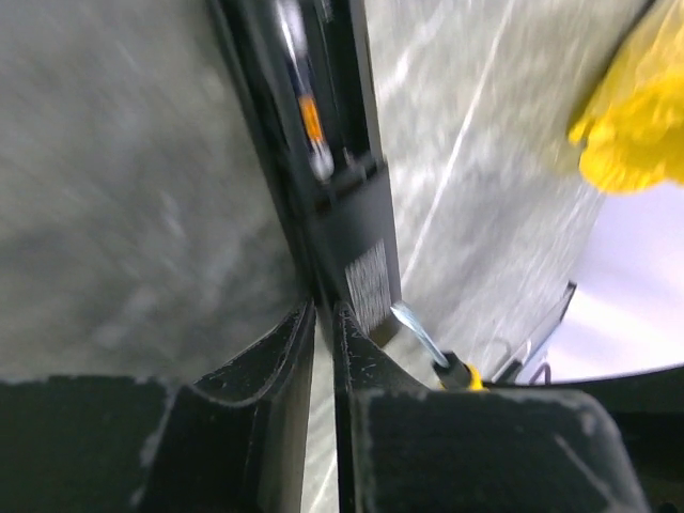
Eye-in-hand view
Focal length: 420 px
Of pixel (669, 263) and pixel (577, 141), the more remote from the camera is pixel (669, 263).
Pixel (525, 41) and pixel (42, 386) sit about 22.3 cm from each other.
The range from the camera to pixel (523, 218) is 30.7 cm.
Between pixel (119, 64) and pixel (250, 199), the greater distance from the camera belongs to pixel (250, 199).
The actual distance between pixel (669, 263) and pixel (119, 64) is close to 65.8 cm.
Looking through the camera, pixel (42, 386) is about 3.4 cm away.
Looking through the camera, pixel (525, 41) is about 19.2 cm away.
